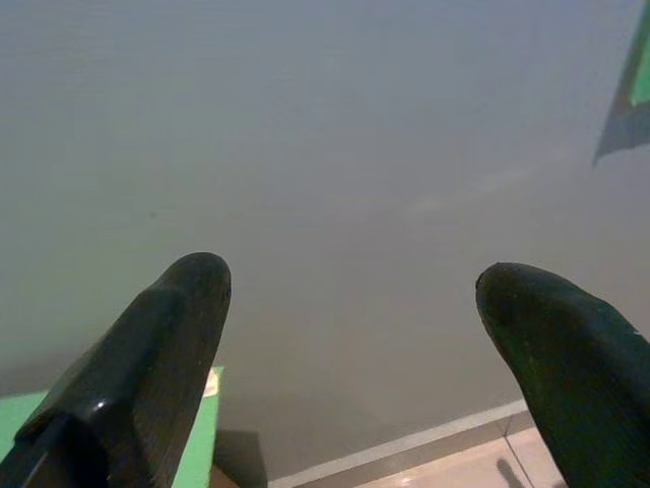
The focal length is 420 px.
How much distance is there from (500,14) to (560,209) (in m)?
0.21

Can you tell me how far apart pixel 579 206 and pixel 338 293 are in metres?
0.25

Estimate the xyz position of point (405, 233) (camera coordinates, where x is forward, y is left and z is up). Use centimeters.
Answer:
(37.1, -6.9, 0.9)

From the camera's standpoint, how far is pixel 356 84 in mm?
271

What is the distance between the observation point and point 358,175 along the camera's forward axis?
1.043ft

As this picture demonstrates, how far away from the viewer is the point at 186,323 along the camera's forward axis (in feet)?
0.24

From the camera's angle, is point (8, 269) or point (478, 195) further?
point (478, 195)

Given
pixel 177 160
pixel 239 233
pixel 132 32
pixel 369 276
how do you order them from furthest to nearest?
pixel 369 276
pixel 239 233
pixel 177 160
pixel 132 32

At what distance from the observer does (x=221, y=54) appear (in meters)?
0.24

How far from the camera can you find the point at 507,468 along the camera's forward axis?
75.1 centimetres

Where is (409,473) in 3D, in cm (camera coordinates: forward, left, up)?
(77.3, -15.3, -43.2)

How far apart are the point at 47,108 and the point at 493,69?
0.28 m

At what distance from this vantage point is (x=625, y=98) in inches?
12.92

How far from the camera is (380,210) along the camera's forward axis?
347 mm

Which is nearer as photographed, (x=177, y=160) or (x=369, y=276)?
(x=177, y=160)

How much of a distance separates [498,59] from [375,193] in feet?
0.42

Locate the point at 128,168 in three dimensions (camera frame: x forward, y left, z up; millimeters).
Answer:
(269, 130, 49)

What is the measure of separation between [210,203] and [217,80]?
0.292 ft

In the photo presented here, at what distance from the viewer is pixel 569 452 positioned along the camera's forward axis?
0.07 m

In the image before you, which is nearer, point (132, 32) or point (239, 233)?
point (132, 32)

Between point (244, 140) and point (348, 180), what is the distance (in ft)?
0.28

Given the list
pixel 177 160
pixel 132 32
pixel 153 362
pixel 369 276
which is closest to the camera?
pixel 153 362

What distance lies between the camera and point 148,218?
0.969 ft
